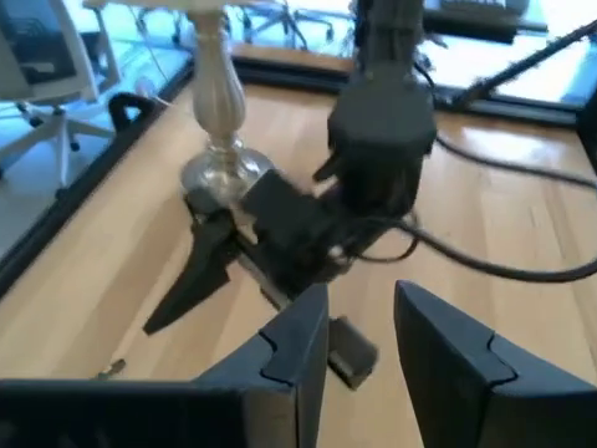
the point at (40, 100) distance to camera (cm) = 160.7
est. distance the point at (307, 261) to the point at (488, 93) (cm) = 62.4
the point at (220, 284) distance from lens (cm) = 30.0
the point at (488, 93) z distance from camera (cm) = 71.2
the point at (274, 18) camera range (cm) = 296.7
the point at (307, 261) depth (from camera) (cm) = 25.3
